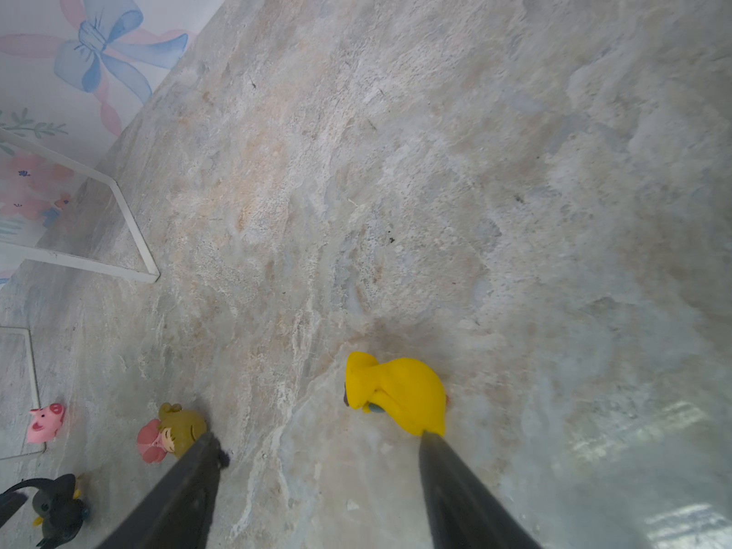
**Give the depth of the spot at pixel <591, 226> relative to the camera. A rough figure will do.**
Looks like 19 cm.

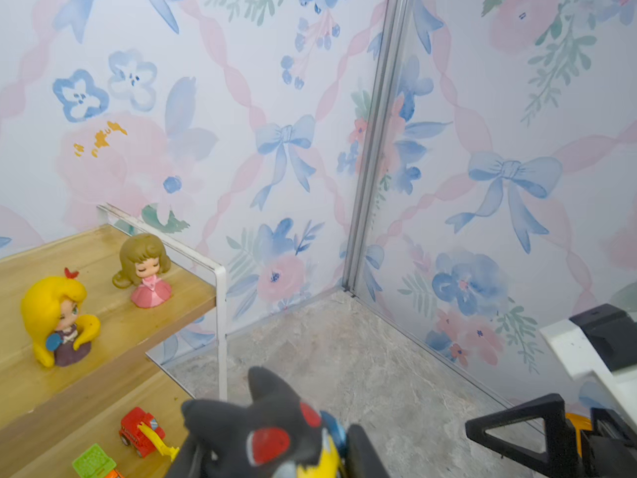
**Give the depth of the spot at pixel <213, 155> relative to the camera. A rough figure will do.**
Looks like 57 cm.

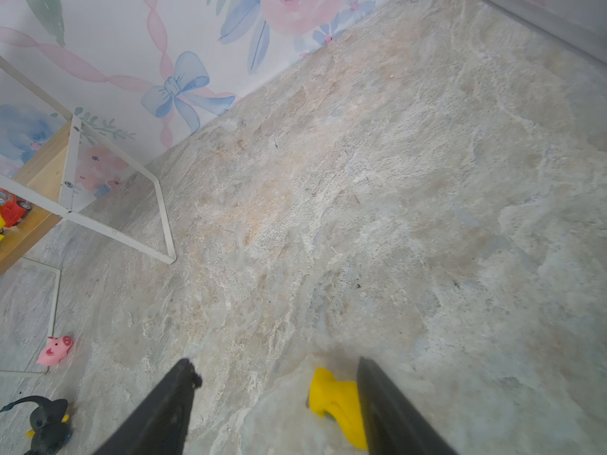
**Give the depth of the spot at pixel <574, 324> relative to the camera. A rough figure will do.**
Looks like 20 cm.

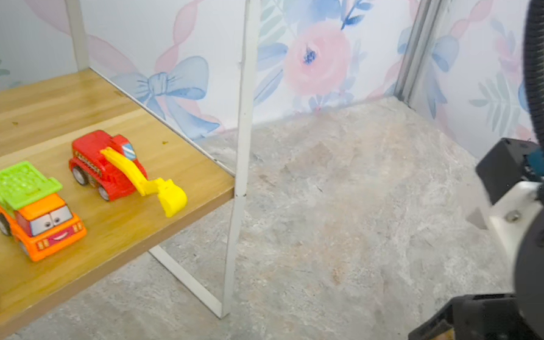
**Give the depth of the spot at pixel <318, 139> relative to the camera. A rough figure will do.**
Looks like 66 cm.

